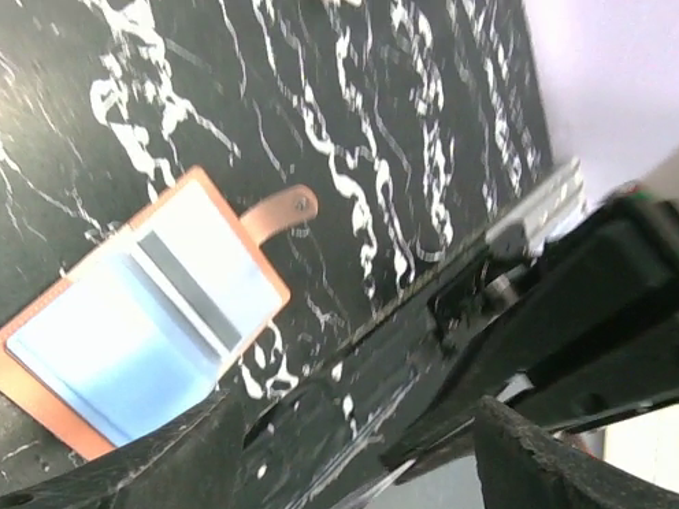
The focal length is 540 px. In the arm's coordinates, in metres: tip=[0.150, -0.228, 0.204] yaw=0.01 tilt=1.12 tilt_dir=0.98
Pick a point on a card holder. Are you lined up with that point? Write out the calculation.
Card holder: pixel (133, 337)
Where the gripper would land if lowered straight down: (86, 358)
Offset right in the image: about 0.024 m
Offset up in the image: about 0.010 m
Image right, in the arm's axes = (cos(yaw), sin(yaw)) = (cos(0.01), sin(0.01)) = (1.000, 0.010)
Image up, in the arm's axes = (-sin(yaw), cos(yaw)) = (-0.010, 1.000)
Move = offset right * image right + offset up * image up = 0.024 * (1.000, 0.010) + 0.010 * (-0.010, 1.000) = (0.024, 0.010) m
New position = tip + move = (0.150, -0.228) + (0.024, 0.010) = (0.174, -0.218) m
Distance to move = sqrt(0.024^2 + 0.010^2) = 0.026 m
Lined up (within 0.02 m)? 0.026 >= 0.02, so no
